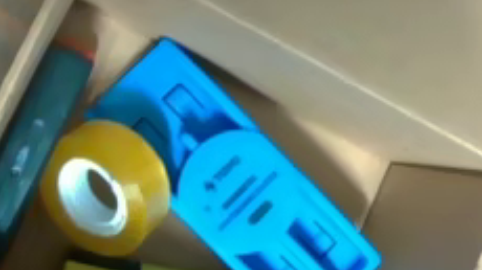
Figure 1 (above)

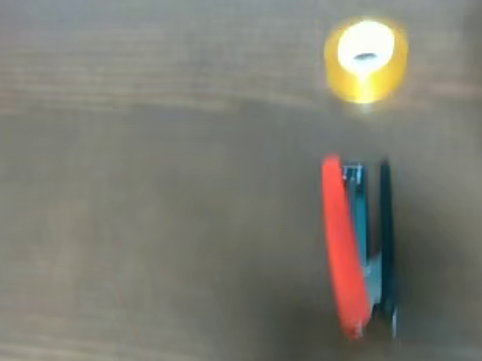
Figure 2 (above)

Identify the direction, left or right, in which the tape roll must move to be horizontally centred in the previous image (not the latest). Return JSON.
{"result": "right"}

